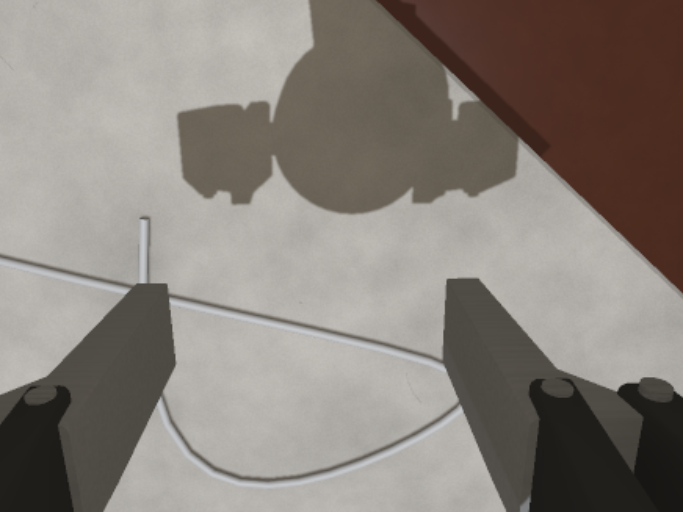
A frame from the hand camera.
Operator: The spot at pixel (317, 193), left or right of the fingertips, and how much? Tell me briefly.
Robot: Looks like 0.2 cm right.
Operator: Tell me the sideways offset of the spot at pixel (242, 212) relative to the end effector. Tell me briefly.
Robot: Just about 3.3 cm left.
